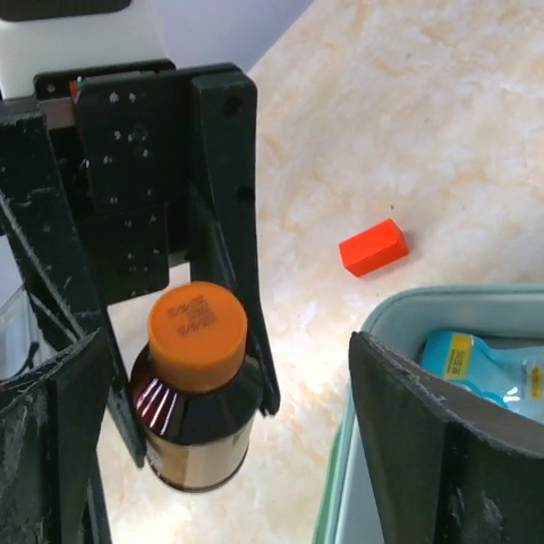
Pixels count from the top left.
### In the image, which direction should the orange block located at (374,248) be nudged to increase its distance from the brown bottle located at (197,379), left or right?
right

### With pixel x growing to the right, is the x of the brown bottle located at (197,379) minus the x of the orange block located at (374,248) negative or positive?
negative

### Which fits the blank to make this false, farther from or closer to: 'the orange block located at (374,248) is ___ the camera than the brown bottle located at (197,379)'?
closer to

